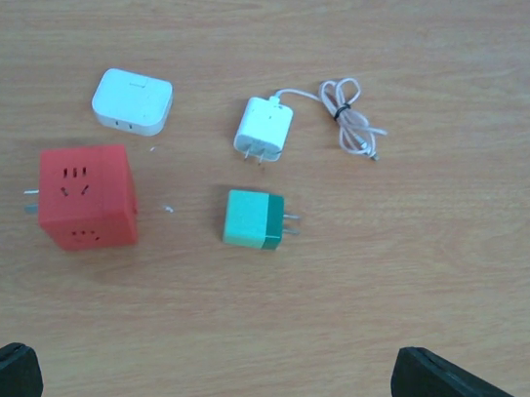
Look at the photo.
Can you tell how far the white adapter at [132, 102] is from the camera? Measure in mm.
338 mm
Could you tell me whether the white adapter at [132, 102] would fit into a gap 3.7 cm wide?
no
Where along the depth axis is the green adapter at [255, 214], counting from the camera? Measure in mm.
297 mm
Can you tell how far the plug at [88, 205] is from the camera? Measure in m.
0.254 m
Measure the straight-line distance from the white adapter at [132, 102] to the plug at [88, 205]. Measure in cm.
12.8 cm
